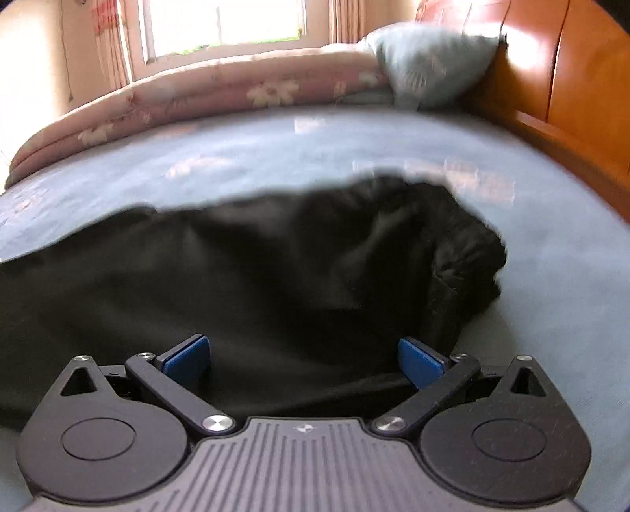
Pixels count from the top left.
<question>Which is more close to camera, the surface at 531,212 or the surface at 483,245?</question>
<answer>surface at 483,245</answer>
<question>Which is more close to camera, the surface at 115,383 or the surface at 273,116?</question>
<answer>surface at 115,383</answer>
<question>Which is more close to camera, the surface at 215,101 or the surface at 193,327?</question>
<answer>surface at 193,327</answer>
<question>What is the distance between the camera and the surface at 502,142? (in inches) Number only.</question>
<answer>19</answer>
